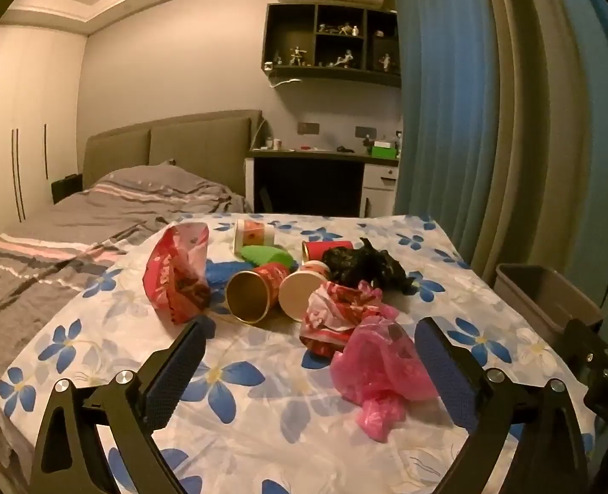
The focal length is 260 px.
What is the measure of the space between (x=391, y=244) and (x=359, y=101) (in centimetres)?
169.7

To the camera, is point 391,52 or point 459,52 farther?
point 391,52

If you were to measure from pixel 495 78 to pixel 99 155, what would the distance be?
9.234 feet

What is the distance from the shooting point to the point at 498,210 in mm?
562

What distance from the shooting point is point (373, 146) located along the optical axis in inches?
68.63

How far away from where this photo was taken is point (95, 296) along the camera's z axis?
342 mm

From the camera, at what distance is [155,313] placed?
1.088 feet

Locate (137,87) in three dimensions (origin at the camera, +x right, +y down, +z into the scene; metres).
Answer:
(-1.586, -1.508, 1.722)

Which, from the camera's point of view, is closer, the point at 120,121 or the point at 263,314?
the point at 263,314

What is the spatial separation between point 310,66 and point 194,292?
1.755 m

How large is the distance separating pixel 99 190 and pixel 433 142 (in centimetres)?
211.0

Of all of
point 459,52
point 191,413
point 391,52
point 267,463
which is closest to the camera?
point 267,463

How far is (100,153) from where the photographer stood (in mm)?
1752

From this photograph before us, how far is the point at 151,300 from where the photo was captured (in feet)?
1.005

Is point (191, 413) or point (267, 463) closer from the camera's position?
point (267, 463)

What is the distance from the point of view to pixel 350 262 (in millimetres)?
358

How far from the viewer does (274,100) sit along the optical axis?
6.020 feet

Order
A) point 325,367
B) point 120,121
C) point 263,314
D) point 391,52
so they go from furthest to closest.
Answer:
point 120,121 → point 391,52 → point 263,314 → point 325,367

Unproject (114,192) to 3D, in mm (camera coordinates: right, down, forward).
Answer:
(-1328, -385, 1433)

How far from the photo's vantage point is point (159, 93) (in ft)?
5.769

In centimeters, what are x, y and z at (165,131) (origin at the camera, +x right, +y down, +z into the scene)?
(-113.9, -95.0, 175.1)

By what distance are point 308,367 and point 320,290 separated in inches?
3.55

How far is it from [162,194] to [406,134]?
1.549 m
